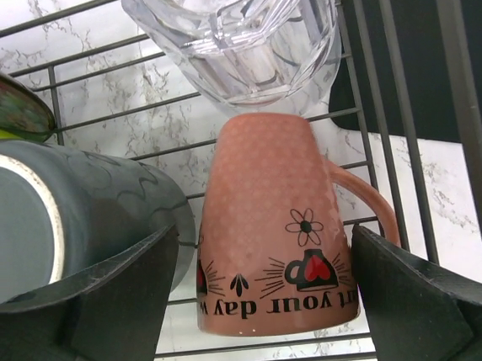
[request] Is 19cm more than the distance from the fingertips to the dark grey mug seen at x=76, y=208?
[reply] Yes
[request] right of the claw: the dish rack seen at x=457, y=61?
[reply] Yes
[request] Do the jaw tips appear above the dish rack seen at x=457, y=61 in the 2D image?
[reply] No
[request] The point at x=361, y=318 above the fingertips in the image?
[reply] No
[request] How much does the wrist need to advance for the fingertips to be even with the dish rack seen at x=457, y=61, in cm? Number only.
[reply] 9.6
